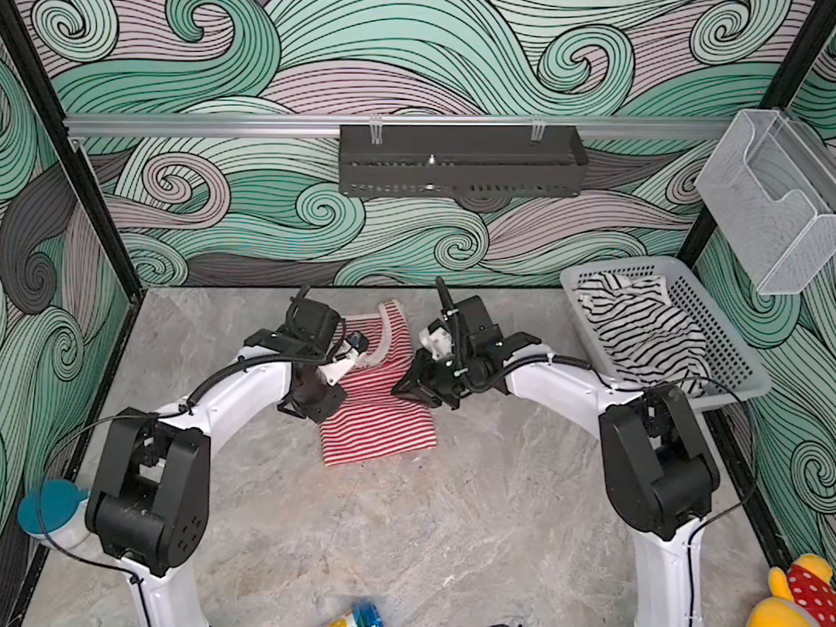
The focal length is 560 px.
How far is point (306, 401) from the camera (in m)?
0.826
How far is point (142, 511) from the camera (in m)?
0.498
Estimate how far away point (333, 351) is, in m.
0.823
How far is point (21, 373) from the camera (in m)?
0.892
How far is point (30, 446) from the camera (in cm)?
91.4
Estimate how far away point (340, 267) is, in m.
1.240
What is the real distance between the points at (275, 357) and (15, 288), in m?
0.512
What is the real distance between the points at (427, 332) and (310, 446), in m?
0.288
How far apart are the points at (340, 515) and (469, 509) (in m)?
0.209
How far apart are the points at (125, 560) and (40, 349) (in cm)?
56.2
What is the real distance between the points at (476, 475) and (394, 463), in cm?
14.1
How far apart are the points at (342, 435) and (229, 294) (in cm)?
45.2
